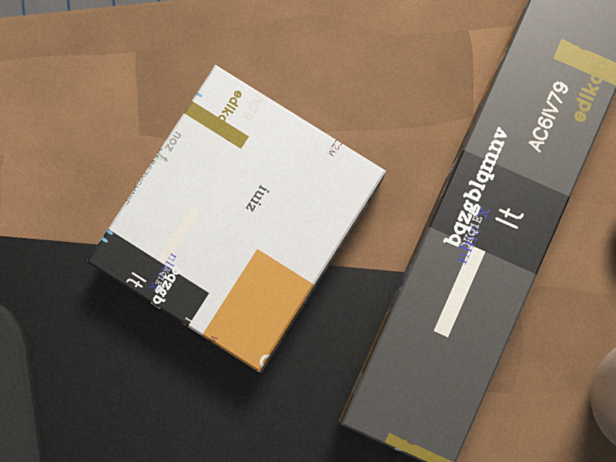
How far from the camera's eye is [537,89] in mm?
450

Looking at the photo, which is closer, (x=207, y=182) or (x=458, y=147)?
(x=207, y=182)

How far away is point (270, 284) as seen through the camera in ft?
1.487

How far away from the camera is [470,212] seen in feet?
1.459

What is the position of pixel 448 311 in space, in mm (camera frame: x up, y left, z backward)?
(-29, -50, -441)

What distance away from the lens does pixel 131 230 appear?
0.456 metres

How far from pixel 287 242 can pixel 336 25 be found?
96mm

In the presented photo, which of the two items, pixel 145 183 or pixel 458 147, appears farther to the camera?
pixel 458 147

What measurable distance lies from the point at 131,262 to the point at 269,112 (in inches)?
2.97

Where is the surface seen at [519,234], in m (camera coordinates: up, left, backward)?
(-0.001, -0.076, -0.444)

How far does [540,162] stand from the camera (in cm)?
44.7

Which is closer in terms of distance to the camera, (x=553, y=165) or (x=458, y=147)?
(x=553, y=165)

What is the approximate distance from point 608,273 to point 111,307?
19.3 centimetres

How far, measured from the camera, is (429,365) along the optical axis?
43.9cm

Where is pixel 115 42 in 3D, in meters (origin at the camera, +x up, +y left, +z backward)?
(0.075, 0.076, -0.494)

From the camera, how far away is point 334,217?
456 mm

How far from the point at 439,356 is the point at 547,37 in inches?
4.82

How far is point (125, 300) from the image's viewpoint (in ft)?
1.576

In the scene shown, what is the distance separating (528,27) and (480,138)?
0.045 m

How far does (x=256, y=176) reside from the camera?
0.458 meters

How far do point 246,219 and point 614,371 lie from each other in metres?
0.141
